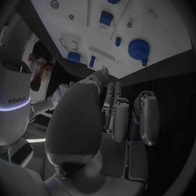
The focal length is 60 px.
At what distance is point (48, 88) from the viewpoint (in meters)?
1.169

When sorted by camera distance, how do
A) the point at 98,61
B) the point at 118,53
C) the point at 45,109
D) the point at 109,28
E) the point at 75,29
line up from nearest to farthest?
the point at 109,28 < the point at 75,29 < the point at 118,53 < the point at 98,61 < the point at 45,109

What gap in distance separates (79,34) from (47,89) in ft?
4.920

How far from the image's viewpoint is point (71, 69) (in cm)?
55.0

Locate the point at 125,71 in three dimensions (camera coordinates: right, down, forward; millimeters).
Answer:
(137, -103, 278)

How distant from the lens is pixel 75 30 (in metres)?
0.137

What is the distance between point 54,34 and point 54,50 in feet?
0.495

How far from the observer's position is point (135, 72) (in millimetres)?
259

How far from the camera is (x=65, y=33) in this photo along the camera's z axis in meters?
0.150

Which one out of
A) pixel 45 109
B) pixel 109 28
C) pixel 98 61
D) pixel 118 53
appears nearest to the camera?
pixel 109 28

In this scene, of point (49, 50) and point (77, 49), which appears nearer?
point (77, 49)

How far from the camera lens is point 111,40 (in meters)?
0.146

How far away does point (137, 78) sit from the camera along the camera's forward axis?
0.303 meters

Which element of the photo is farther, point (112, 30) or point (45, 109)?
point (45, 109)

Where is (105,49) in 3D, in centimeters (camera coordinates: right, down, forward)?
(2.8, -13.4, 19.2)

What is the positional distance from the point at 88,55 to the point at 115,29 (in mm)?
148

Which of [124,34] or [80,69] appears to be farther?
[80,69]

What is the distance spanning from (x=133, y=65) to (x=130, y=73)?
0.068 meters

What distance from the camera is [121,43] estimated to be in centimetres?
14.2

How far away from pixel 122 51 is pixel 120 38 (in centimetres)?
4.6

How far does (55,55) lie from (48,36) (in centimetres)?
20.2

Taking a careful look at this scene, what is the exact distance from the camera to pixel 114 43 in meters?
0.153

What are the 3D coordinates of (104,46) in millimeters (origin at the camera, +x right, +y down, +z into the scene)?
(24, -136, 177)
